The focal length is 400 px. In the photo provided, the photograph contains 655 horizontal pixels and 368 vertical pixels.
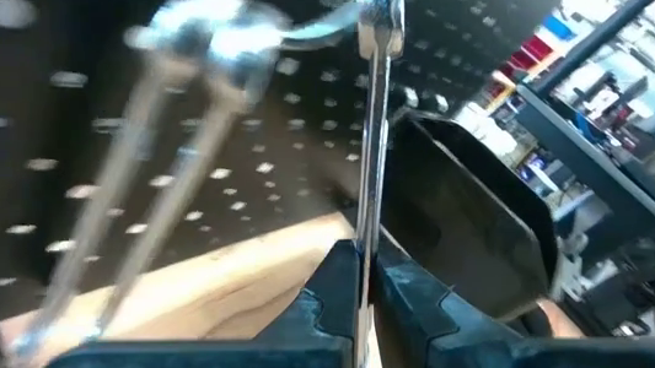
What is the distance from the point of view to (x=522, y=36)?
10.34 inches

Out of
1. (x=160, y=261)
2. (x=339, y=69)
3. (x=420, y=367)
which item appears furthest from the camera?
(x=160, y=261)

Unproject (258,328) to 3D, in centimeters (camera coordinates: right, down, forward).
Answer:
(-3.8, 8.0, 21.9)

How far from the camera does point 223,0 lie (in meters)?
0.097

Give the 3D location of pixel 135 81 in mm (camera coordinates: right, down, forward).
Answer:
(-47, -25, 97)

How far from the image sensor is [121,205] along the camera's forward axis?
13.0 cm

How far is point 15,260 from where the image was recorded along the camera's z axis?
0.116m

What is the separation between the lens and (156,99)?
0.348 feet

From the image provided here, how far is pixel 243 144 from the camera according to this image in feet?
0.501

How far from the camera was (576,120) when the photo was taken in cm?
98.6

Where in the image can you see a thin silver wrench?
(376, 111)

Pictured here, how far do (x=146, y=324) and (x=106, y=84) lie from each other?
13.1 cm

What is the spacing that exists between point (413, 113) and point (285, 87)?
93 millimetres

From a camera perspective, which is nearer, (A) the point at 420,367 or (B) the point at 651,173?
(A) the point at 420,367

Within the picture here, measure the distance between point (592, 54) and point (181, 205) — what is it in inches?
41.22

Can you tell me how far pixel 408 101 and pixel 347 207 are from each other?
0.119 m

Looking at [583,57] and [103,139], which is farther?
[583,57]

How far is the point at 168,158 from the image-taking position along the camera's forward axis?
0.129m
